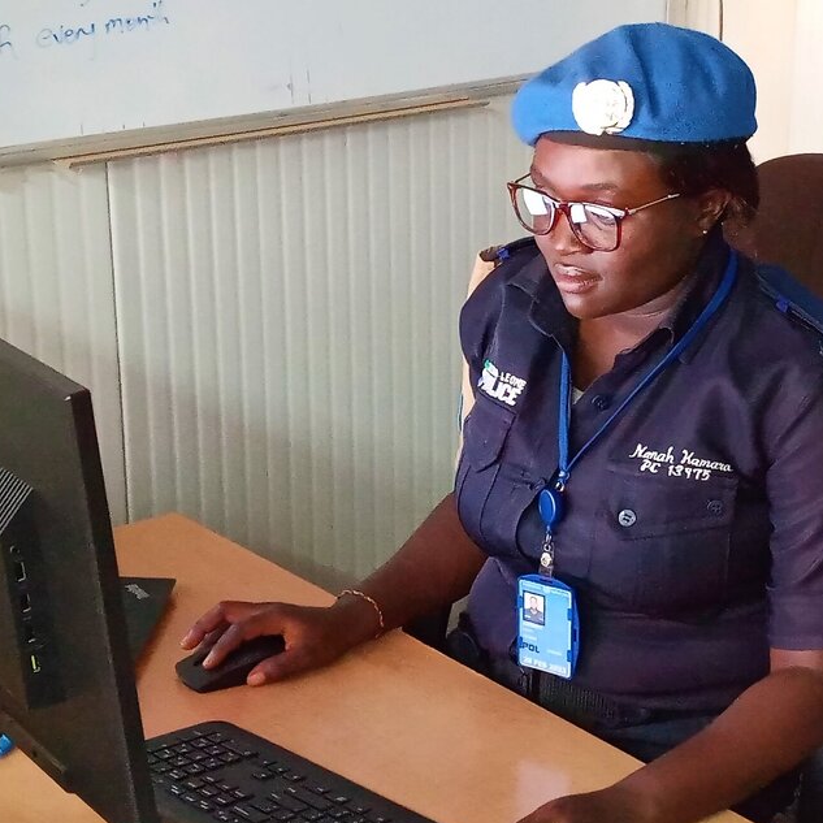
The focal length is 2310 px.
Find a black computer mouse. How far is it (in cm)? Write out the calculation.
Location: (229, 665)
Edges: (182, 679), (284, 644)
Size in pixels = √((284 - 182)² + (679 - 644)²) = 108 px
Real size ≈ 10.1 cm
Depth = focal length × real size / size in pixels = 2310 × 10.1 / 108 = 216.0 cm
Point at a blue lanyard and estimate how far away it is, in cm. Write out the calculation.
Location: (564, 436)
Edges: (538, 514), (736, 251)
Size in pixels = √((736 - 538)² + (514 - 251)²) = 329 px
Real size ≈ 31.3 cm
Depth = focal length × real size / size in pixels = 2310 × 31.3 / 329 = 219.8 cm
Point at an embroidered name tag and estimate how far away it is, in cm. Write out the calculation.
Location: (678, 462)
Edges: (627, 457), (732, 472)
Size in pixels = √((732 - 627)² + (472 - 457)²) = 106 px
Real size ≈ 10.0 cm
Depth = focal length × real size / size in pixels = 2310 × 10.0 / 106 = 217.9 cm
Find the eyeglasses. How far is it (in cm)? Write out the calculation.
Location: (575, 215)
Edges: (512, 204), (676, 196)
Size in pixels = √((676 - 512)² + (204 - 196)²) = 164 px
Real size ≈ 15.0 cm
Depth = focal length × real size / size in pixels = 2310 × 15.0 / 164 = 211.3 cm
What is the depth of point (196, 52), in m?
2.578
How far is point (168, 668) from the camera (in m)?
2.199
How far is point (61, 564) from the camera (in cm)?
158.6
